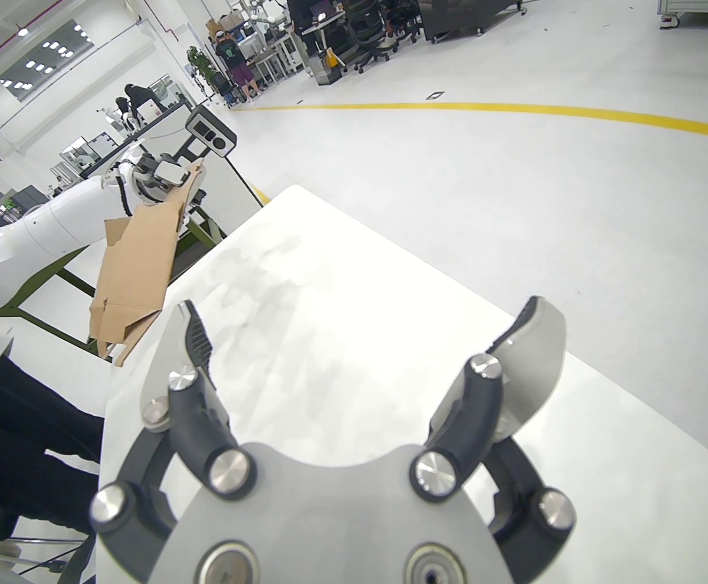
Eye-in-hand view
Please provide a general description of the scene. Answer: A grey two-fingered gripper is positioned above a white tabletop in a bright indoor workspace. To the left, a white robotic arm is beside a piece of folded brown cardboard. In the background there are people, desks and chairs, and a yellow line runs across the pale floor.
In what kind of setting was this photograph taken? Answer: An indoor workshop or laboratory
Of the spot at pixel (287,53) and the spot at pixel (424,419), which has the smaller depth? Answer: spot at pixel (424,419)
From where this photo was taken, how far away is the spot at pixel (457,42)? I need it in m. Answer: 2.66
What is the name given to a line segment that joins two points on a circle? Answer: A line segment that joins two points on a circle is called a chord.
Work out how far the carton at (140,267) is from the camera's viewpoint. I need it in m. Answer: 0.27
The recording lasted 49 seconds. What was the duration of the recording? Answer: 49 seconds
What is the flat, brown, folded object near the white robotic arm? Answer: A piece of cardboard
